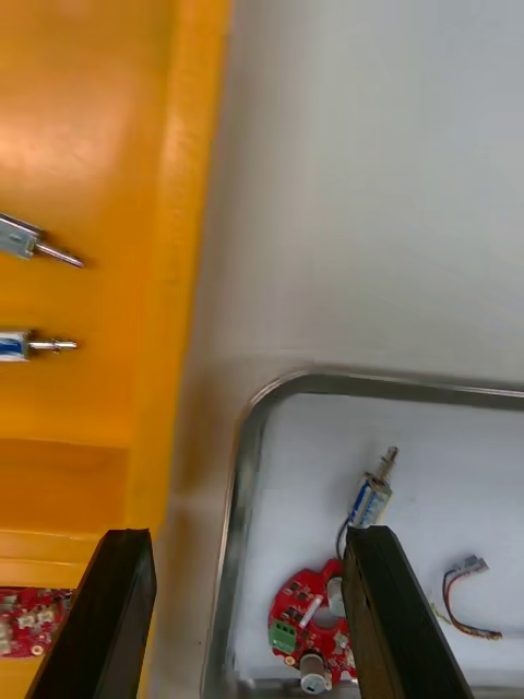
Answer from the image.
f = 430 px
measured depth of the point at x=333, y=522 = 0.270 meters
farther of the point at x=454, y=538 and the point at x=460, y=123 = the point at x=454, y=538
the bare desk at x=361, y=165 depth value = 0.218 meters
true distance the point at x=332, y=388 to the bare desk at x=361, y=165 = 0.115 meters
range to the point at x=376, y=262 = 0.232 meters
the point at x=48, y=229 camera depth = 0.210 meters
